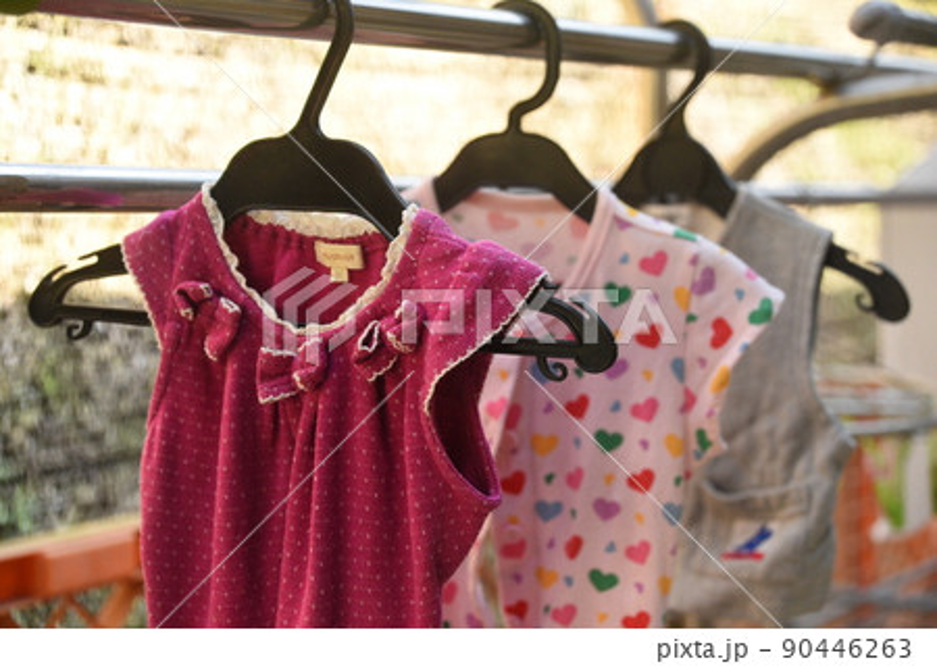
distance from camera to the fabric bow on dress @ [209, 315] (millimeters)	913
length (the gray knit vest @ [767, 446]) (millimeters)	259
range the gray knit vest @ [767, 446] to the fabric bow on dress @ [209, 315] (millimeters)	410
